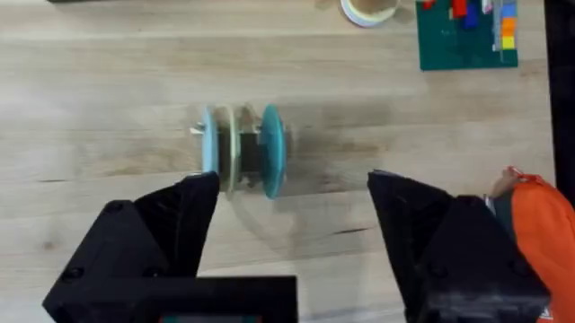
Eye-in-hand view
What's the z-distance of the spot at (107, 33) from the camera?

The depth is 0.437 m.

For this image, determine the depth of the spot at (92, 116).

Somewhere near 0.436 m.

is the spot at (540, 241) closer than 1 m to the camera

Yes.

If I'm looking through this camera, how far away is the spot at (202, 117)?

Estimated at 0.453 m.

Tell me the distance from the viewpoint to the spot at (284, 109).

I'd say 0.469 m.

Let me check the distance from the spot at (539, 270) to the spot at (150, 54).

Estimated: 0.620 m.

